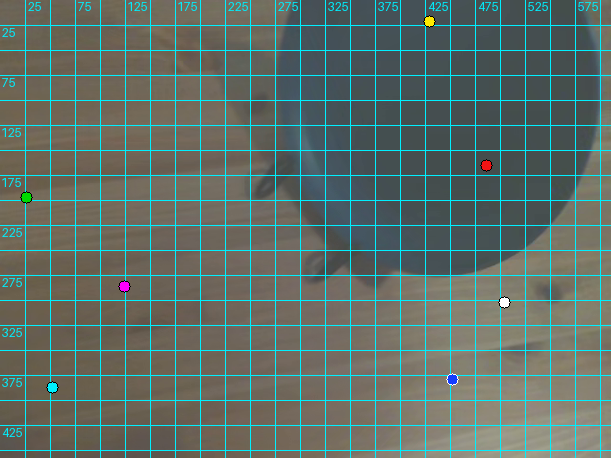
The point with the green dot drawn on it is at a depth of 0.39 meters.
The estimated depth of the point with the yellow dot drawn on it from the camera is 0.34 meters.
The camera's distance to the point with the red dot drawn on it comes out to 0.34 meters.
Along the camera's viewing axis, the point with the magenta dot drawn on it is 0.38 meters out.
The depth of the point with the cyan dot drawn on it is 0.35 meters.
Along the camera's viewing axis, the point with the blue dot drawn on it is 0.37 meters out.
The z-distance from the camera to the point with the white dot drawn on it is 0.39 meters.
